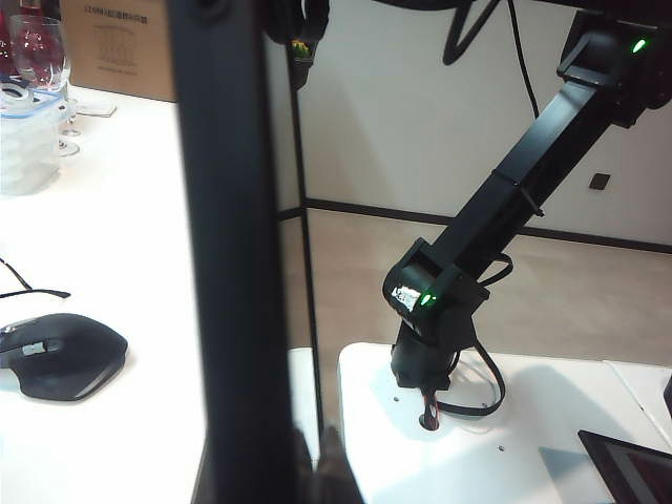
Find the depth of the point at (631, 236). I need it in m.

2.56 m

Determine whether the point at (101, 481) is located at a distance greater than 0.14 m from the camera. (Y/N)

Y

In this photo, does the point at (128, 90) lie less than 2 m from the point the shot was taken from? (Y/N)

Y

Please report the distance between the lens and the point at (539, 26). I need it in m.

1.92 m

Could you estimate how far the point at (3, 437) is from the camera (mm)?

362 mm

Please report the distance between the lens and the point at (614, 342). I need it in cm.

183 cm

